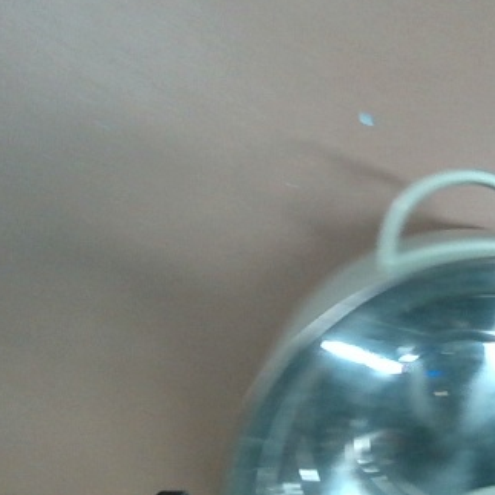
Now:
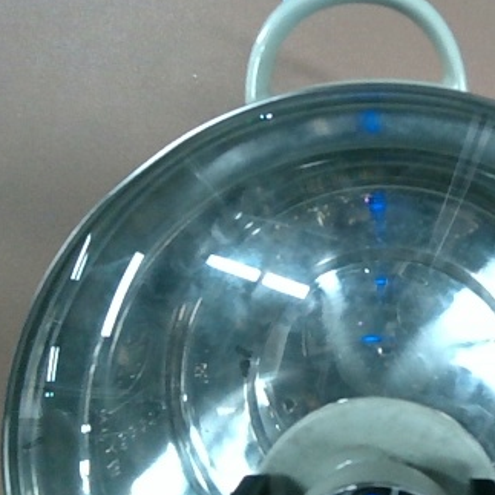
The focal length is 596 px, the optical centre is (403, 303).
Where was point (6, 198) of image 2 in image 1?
[143, 290]
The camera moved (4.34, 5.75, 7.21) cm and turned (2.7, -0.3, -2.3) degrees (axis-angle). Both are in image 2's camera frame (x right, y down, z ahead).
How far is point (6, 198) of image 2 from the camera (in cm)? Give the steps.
Same point in image 1: (143, 290)
Lens distortion: small
Without the rotation = (143, 290) rotated by (-2.7, 0.3, 2.3) degrees = (147, 308)
Shift in x = 147 - 6 = 141 px
Pixels from centre = 147 - 403 = -256 px
Depth = (focal length × move right - pixels from centre × move ahead) / shift = (596 × 4.34 - (-256) × 7.21) / 141 = (2586.64 - (-1845.76)) / 141 = 4432.4 / 141 = 31.4 cm
